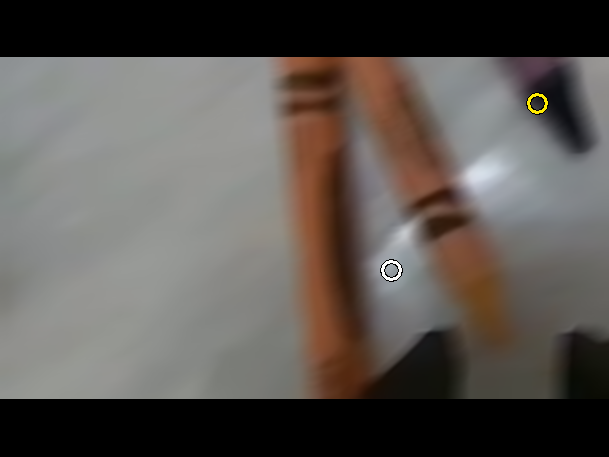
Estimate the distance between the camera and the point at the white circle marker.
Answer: approx. 111 mm
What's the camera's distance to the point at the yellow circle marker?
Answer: approx. 108 mm
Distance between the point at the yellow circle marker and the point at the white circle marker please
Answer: approx. 34 mm
